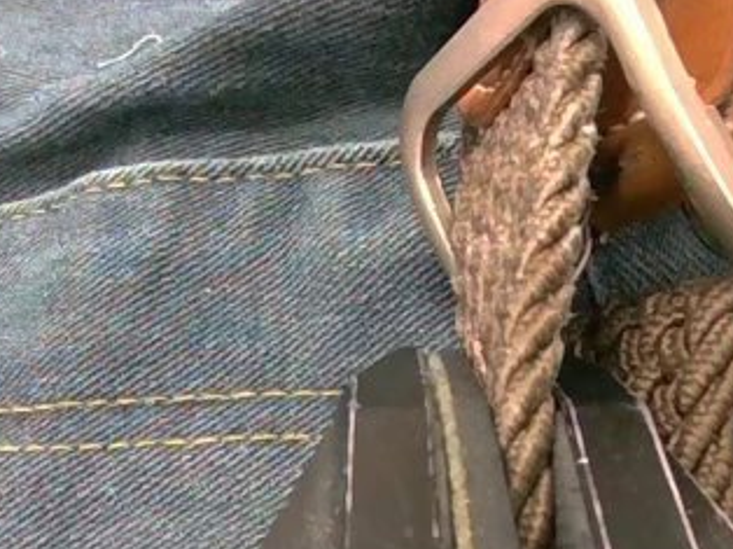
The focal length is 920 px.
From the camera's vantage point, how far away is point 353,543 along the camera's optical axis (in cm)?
6.1

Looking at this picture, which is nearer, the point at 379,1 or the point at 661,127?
the point at 661,127

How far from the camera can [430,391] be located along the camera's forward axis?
2.96 inches

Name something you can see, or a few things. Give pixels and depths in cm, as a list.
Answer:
- braided belt (519,293): 7.5 cm
- buckle (678,115): 7.8 cm

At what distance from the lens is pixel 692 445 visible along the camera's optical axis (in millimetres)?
75

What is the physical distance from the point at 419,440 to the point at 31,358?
0.069 metres

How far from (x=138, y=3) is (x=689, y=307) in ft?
0.393

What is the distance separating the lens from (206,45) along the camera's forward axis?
0.125 metres

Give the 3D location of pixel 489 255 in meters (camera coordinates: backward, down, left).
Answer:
(-0.084, -0.002, -0.011)

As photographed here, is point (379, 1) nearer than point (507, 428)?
No

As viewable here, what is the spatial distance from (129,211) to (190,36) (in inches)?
0.98

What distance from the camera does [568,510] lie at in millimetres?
66

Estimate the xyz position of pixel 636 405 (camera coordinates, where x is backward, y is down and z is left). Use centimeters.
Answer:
(-7.2, 1.0, -2.2)

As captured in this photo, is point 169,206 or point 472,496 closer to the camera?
point 472,496

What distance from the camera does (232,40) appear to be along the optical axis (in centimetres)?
12.4

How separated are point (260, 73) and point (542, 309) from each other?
0.213ft

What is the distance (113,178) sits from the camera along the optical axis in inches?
5.04

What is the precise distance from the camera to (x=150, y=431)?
0.110 metres
